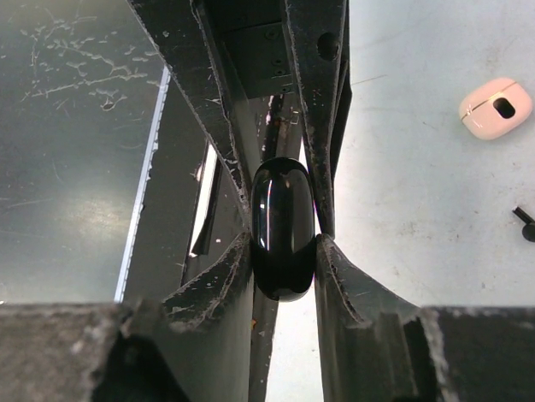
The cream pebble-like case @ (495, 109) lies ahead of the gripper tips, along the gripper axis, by 16.6 centimetres.
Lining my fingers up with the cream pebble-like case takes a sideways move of 17.3 centimetres right.
